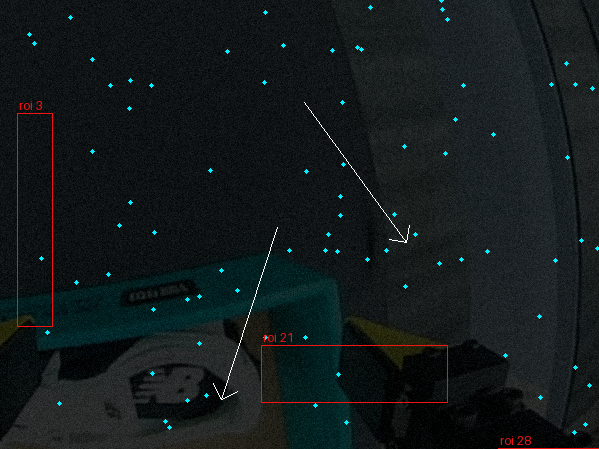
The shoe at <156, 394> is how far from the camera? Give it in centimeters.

Around 30.8 centimetres.

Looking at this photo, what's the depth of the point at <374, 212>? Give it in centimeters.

Around 43.9 centimetres.

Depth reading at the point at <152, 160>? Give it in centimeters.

Around 35.1 centimetres.

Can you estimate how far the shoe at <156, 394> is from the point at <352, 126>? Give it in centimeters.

Around 31.2 centimetres.

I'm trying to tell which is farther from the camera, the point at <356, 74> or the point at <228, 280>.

The point at <356, 74>.

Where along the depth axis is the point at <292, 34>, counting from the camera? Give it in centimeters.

Around 39.8 centimetres.

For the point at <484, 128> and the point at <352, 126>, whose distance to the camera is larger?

The point at <484, 128>.

